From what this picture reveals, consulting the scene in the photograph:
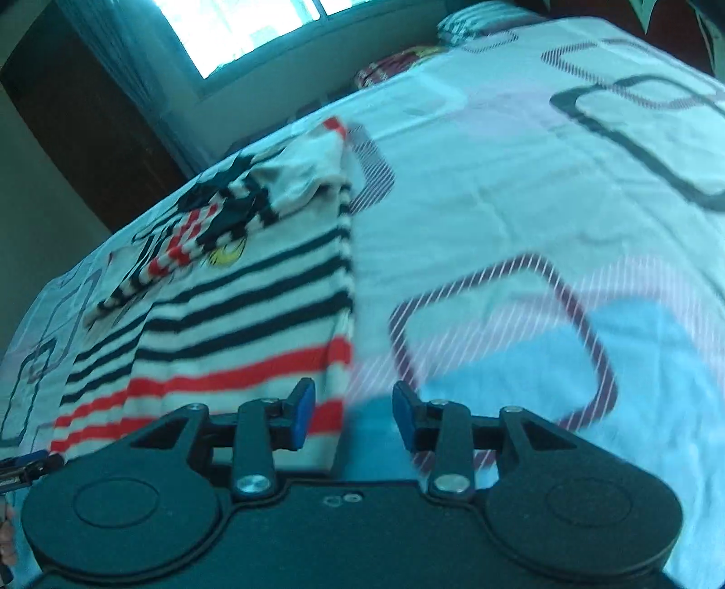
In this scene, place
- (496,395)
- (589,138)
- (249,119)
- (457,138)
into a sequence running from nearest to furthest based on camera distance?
(496,395)
(589,138)
(457,138)
(249,119)

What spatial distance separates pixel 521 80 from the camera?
0.32 metres

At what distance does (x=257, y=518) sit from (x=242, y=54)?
7.292ft

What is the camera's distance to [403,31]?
1412 millimetres

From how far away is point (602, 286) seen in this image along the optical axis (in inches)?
5.69

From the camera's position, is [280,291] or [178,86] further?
[178,86]

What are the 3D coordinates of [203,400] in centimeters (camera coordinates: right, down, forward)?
(-10.3, 5.9, 19.7)

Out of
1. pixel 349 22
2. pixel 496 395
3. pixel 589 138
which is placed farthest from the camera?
pixel 349 22

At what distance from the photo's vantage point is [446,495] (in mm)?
54

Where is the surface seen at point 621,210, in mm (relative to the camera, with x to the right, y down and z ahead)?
(171, -66, 164)

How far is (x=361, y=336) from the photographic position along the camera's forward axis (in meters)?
0.19

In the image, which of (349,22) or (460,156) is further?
(349,22)

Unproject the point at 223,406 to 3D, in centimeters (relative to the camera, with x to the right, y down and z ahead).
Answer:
(-8.5, 5.9, 19.0)

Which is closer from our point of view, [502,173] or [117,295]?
[502,173]

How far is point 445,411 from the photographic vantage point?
92mm

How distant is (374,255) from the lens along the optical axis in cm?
22.6

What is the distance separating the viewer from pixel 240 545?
0.04 meters

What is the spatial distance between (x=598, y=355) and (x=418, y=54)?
163.3cm

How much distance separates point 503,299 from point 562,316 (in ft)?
0.11

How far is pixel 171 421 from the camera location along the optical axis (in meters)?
0.08

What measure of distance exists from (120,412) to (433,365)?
0.836 ft

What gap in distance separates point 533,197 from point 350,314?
0.15m

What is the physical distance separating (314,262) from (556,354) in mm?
169
